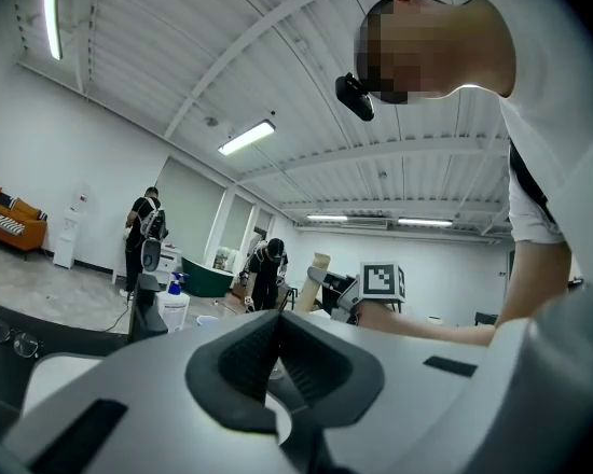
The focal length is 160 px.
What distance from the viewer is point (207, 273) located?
9.346 feet

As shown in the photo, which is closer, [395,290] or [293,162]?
[395,290]

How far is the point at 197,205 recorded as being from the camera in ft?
10.711

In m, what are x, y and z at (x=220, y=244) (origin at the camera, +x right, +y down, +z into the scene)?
(-1.926, 0.184, 3.863)

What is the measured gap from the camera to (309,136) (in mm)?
2188

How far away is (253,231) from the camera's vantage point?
4704 millimetres

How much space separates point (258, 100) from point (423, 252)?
470.9 cm

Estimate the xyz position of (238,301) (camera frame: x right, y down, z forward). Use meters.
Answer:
(-1.291, 1.477, 3.427)

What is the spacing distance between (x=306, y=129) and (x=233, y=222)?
297.3 cm

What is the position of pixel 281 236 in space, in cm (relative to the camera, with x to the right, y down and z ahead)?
(-46.5, -1.8, 521.0)

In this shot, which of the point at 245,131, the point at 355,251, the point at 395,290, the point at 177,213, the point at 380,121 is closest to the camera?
the point at 395,290

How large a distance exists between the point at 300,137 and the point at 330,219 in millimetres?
2562

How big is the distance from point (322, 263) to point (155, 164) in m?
3.712

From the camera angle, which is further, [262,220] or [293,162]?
[262,220]

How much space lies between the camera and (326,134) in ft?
6.824

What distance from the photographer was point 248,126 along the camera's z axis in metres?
2.142

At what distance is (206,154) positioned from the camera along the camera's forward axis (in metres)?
2.937

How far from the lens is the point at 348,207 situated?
12.705 ft

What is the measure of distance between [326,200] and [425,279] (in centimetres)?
323.5

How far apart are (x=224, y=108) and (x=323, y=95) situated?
4.514 feet

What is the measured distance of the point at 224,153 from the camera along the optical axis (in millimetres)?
2364

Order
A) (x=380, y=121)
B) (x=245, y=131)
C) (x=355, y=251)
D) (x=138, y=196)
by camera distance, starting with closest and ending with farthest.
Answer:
(x=380, y=121) → (x=245, y=131) → (x=138, y=196) → (x=355, y=251)
